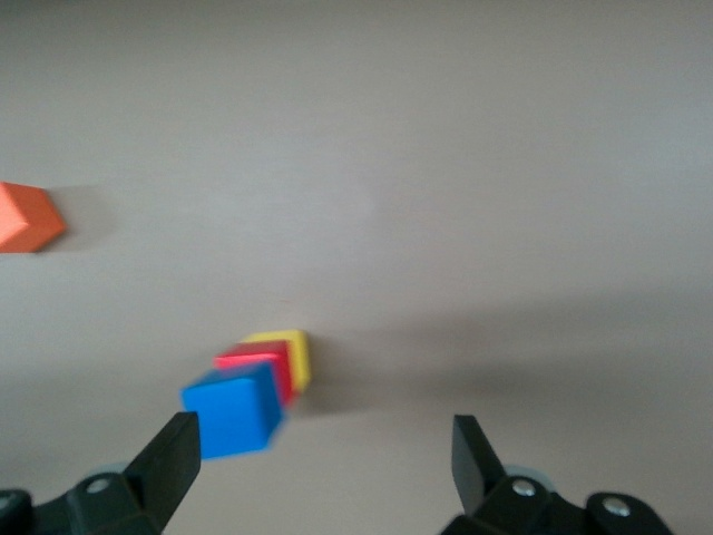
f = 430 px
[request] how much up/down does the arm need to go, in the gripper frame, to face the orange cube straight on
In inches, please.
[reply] 3.0 inches up.
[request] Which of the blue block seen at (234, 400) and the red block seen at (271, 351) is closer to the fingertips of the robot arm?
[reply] My pick is the blue block.
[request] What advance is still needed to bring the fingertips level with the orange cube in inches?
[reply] Around 9.8 inches to go.
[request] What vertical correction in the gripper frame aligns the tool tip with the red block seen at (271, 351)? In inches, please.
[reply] The gripper's vertical error to the red block seen at (271, 351), expressed in its own frame, is 1.0 inches down.
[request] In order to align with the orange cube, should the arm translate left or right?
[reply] It's left for the orange cube.
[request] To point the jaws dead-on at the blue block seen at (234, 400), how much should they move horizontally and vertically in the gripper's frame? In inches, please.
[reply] Move the gripper 2.7 inches left and 1.5 inches down.
